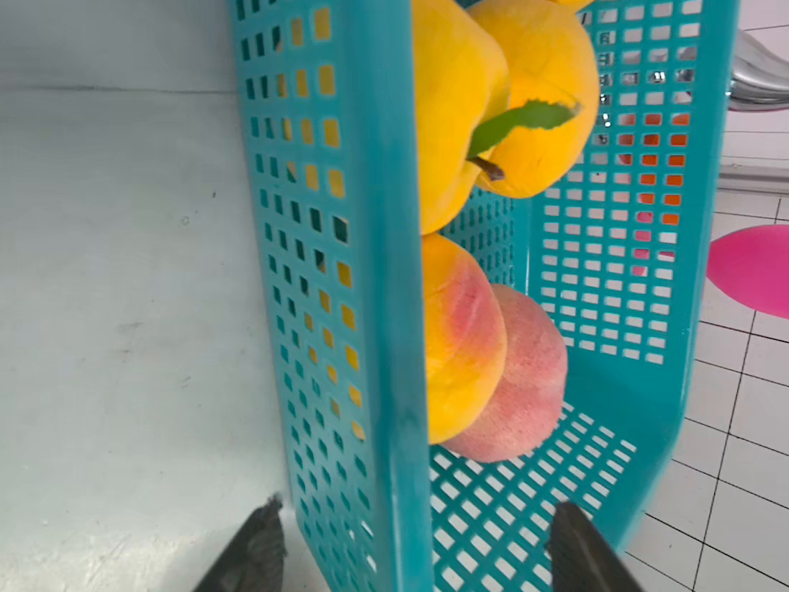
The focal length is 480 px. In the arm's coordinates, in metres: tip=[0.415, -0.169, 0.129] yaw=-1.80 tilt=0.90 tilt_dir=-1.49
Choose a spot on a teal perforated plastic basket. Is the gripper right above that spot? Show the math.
Teal perforated plastic basket: at (425, 528)
Where the gripper would land: (360, 494)
Offset right in the image ≈ 0.013 m
Offset up in the image ≈ -0.012 m
Image right, in the arm's axes = (cos(yaw), sin(yaw)) = (cos(-1.80), sin(-1.80)) = (-0.227, -0.974)
Image up, in the arm's axes = (-sin(yaw), cos(yaw)) = (0.974, -0.227)
Move = offset right · image right + offset up · image up = 0.013 · (-0.227, -0.974) + (-0.012) · (0.974, -0.227) = (-0.015, -0.010) m
New position = tip + move = (0.415, -0.169) + (-0.015, -0.010) = (0.400, -0.179) m
Distance to move = √((-0.015)² + (-0.010)²) = 0.018 m
Lined up (within 0.02 m)? 0.018 < 0.02, so yes
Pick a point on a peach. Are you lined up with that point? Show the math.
Peach: at (522, 414)
Where the gripper would land: (360, 494)
Offset right in the image ≈ 0.118 m
Offset up in the image ≈ -0.044 m, after correcting for the viewing angle (in raw pixels, the point is above the landing spot)
Image right, in the arm's axes = (cos(yaw), sin(yaw)) = (cos(-1.80), sin(-1.80)) = (-0.227, -0.974)
Image up, in the arm's axes = (-sin(yaw), cos(yaw)) = (0.974, -0.227)
Move = offset right · image right + offset up · image up = 0.118 · (-0.227, -0.974) + (-0.044) · (0.974, -0.227) = (-0.070, -0.105) m
New position = tip + move = (0.415, -0.169) + (-0.070, -0.105) = (0.345, -0.274) m
Distance to move = √((-0.070)² + (-0.105)²) = 0.126 m
Lined up (within 0.02 m)? 0.126 ≥ 0.02, so no
